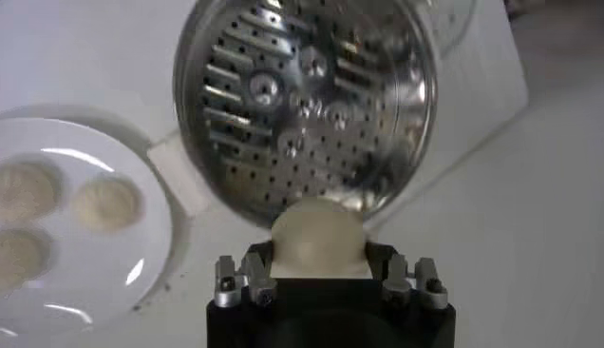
Question: closer one? the point at (360, 151) / the point at (439, 204)
Answer: point at (360, 151)

Question: what is distance of the point at (139, 48) to the camera
(Unit: inches) Roughly is fine. Number only.
Answer: 18

Question: How far back from the lens is the empty perforated basket @ (307, 99) (inches)? Roughly is fine. Number only.
Answer: 15

Question: Taking 20 inches as the threshold, is the point at (292, 49) beyond it from the camera? (yes/no)
Answer: No

Question: The point at (576, 245): more than 7 inches from the lens or not? (yes/no)
Answer: Yes

Question: Between the empty perforated basket @ (307, 99) and the point at (576, 245), what's the distance (inches)? Roughly is fine. Number only.
Answer: 16

Question: Work out how far the point at (72, 99) is from the camera's viewpoint. (Unit: inches) Roughly is fine. Number only.
Answer: 17

